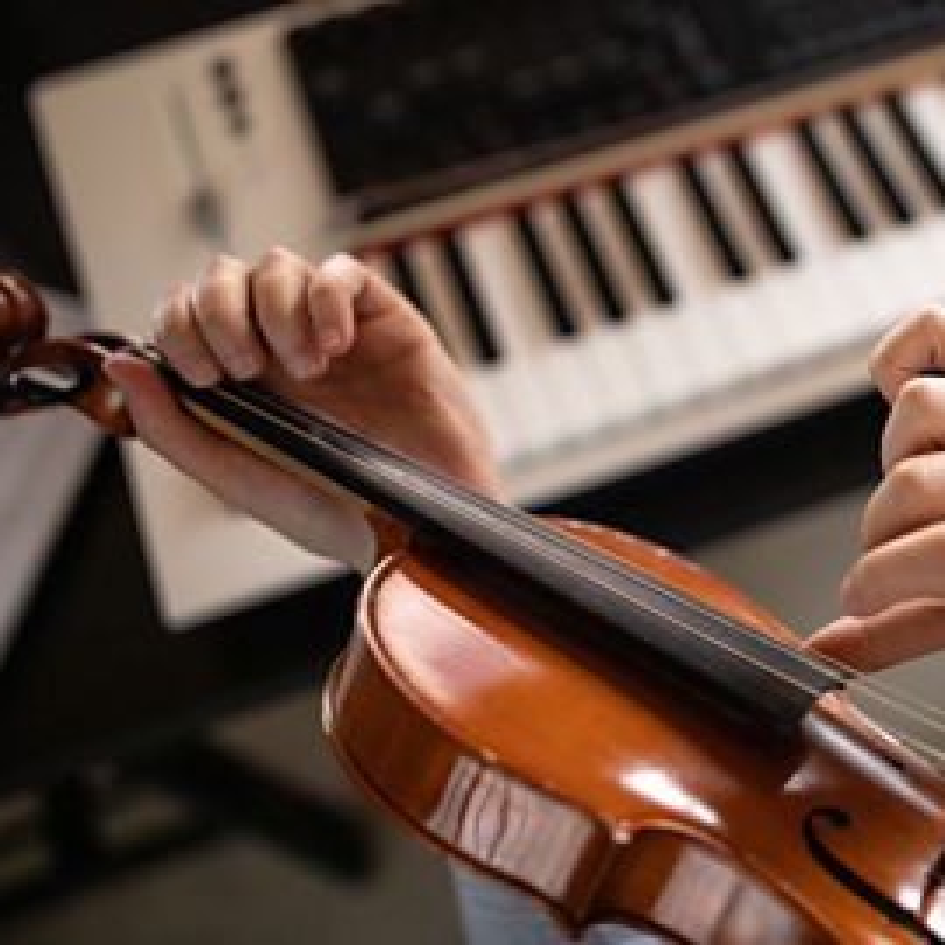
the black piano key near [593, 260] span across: 1.2 cm
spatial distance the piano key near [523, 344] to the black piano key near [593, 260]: 5.8 cm
